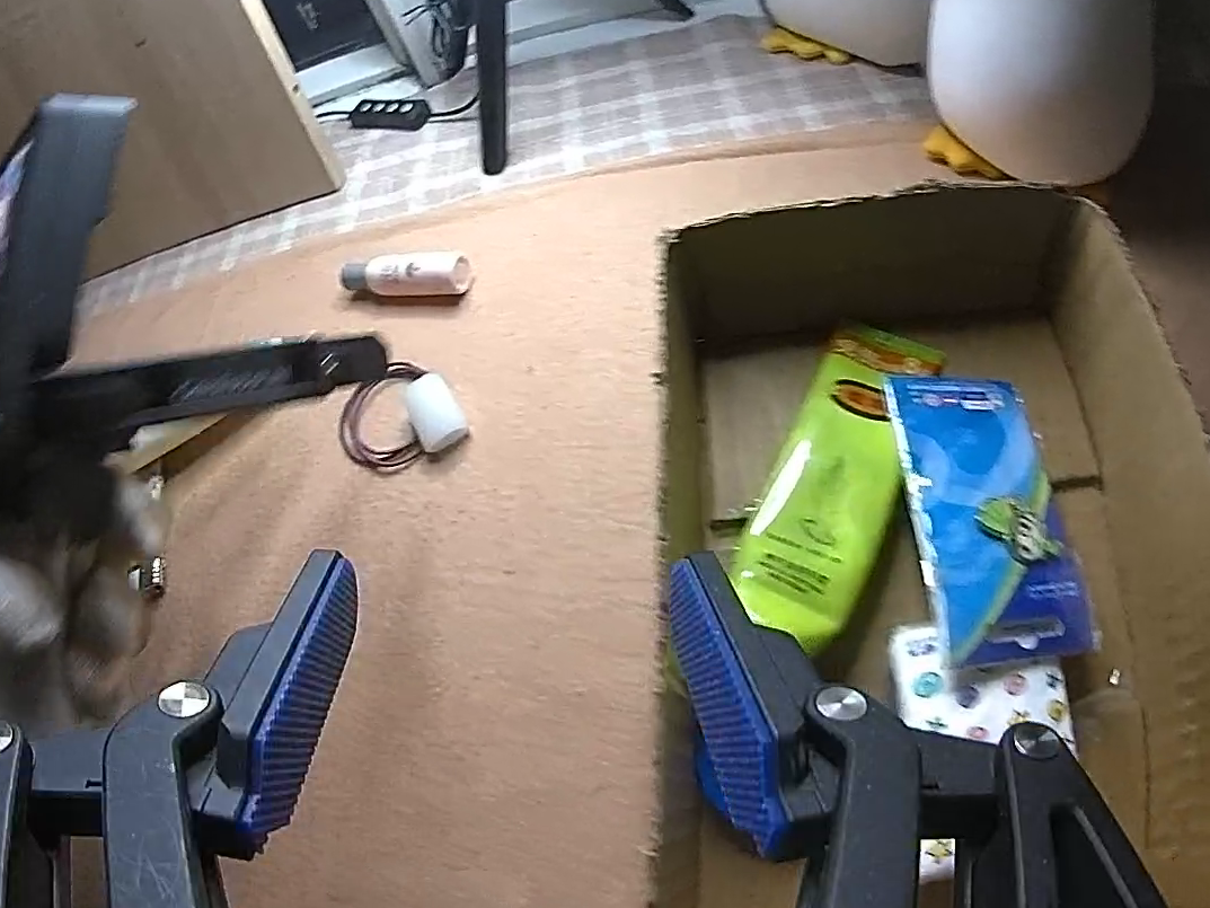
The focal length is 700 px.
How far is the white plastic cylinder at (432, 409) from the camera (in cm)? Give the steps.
Actual span ~ 3.4 cm
Edges: (416, 379), (452, 447)
Span in pixels = sqrt((452 - 416)**2 + (447 - 379)**2) = 77 px
Depth = focal length * actual span / span in pixels = 700 * 3.4 / 77 = 30.9 cm
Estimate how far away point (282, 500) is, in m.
0.31
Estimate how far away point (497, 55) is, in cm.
36.6
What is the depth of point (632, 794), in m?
0.20
